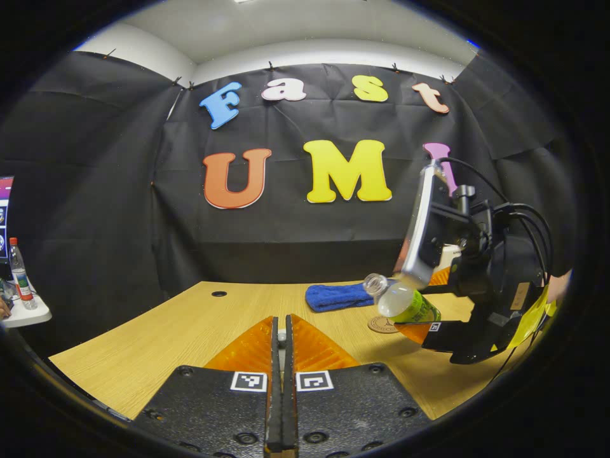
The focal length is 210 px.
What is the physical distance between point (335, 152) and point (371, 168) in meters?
0.155

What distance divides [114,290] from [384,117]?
55.88 inches

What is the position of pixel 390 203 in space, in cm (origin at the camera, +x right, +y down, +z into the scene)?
(32.9, -10.8, 72.4)

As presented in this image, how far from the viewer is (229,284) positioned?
70.2 cm

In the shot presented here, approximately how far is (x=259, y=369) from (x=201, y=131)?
42.27 inches

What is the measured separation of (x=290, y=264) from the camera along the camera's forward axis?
0.725 metres

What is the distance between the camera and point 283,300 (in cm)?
55.0

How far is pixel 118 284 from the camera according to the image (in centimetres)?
51.0

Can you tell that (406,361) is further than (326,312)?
No

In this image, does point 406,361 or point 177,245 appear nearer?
point 406,361

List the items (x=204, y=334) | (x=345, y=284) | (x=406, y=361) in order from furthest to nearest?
1. (x=345, y=284)
2. (x=204, y=334)
3. (x=406, y=361)

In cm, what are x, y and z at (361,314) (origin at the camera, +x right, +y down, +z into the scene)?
(14.6, 23.5, 44.6)

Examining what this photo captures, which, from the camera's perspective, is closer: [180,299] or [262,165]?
[180,299]

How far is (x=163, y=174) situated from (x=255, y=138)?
465 mm

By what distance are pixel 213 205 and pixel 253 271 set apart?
13.64 inches

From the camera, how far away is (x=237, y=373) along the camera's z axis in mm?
62

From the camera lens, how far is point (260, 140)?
77.9 centimetres

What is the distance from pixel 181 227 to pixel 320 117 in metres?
0.812

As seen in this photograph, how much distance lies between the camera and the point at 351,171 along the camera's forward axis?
2.430 feet

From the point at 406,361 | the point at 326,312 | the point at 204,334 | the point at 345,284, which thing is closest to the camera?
the point at 406,361

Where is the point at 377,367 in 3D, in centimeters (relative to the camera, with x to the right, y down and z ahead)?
(3.4, 6.7, 6.5)

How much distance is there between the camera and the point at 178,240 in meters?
0.751

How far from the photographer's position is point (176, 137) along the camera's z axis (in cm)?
77.0
